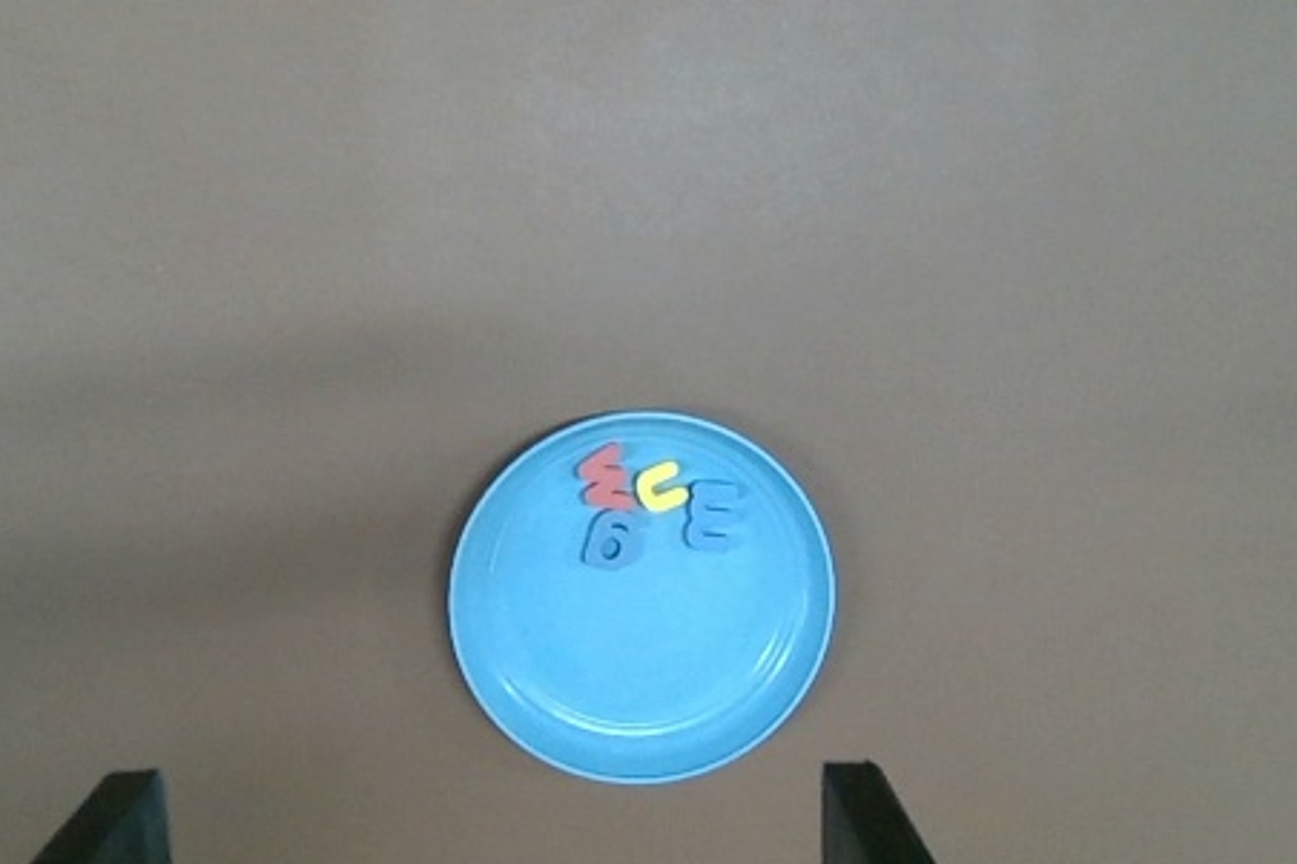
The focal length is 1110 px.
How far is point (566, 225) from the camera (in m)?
0.561
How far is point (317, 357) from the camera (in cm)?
56.5
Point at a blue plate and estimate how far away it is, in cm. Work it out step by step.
Location: (644, 561)
Edge pixels: (451, 597), (833, 597)
Span in the image = 833 − 451 = 382 px
Actual span ≈ 19.6 cm
Distance = focal length × actual span ÷ span in the image = 1110 × 19.6 ÷ 382 = 57.0 cm
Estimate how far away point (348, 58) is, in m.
0.545
